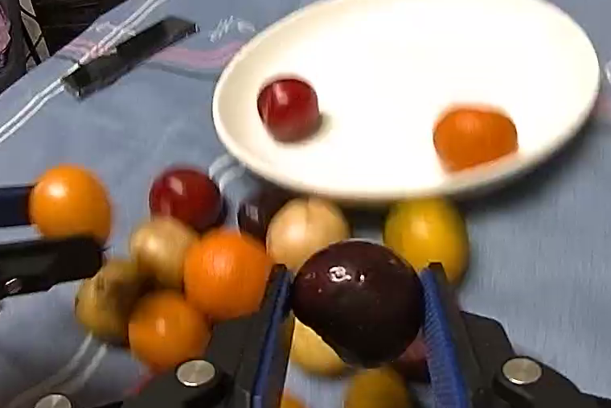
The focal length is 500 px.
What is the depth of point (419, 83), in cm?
34.6
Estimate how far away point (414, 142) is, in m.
0.298
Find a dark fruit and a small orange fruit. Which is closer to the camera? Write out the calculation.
Dark fruit: pixel (356, 290), depth ≈ 10.8 cm
Small orange fruit: pixel (227, 265), depth ≈ 20.0 cm
Compare the depths: 10.8 < 20.0
Closer to the camera: dark fruit
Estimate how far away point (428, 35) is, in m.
0.391
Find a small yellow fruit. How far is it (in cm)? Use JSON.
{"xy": [378, 403], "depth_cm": 16.1}
